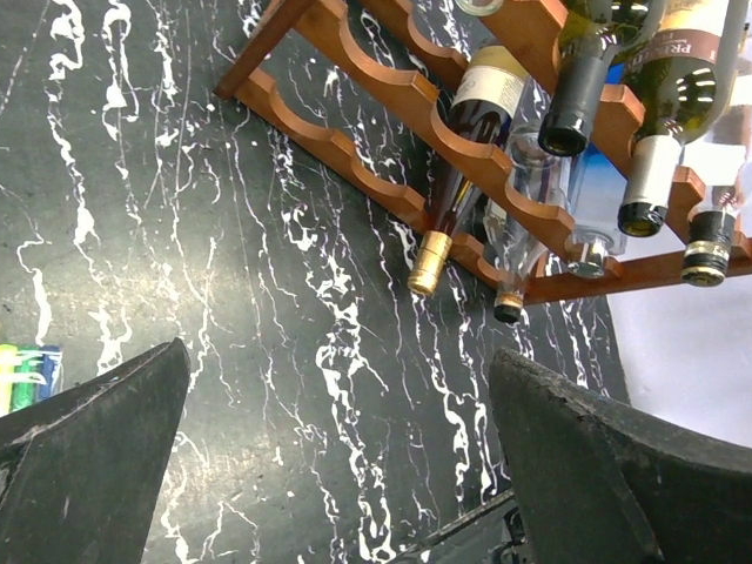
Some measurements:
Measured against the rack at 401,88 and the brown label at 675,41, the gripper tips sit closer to the rack.
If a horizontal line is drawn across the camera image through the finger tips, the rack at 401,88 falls above it.
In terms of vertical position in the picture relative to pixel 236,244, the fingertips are further down.
